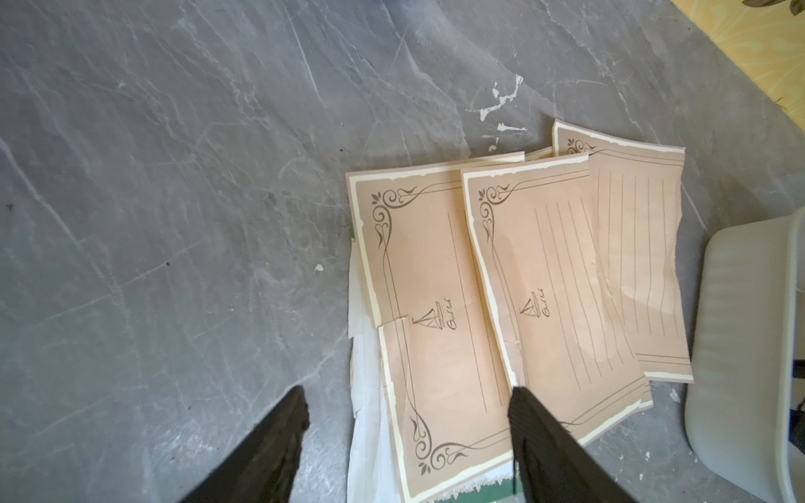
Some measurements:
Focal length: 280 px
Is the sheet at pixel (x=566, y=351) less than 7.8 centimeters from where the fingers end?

Nope.

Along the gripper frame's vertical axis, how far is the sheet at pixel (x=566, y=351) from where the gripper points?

Down 6.5 centimeters.

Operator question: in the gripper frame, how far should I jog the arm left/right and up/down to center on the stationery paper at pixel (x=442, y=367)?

Right 2.4 centimeters / down 5.7 centimeters.

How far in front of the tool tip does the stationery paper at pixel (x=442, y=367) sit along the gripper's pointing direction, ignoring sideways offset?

Roughly 6.2 centimeters.

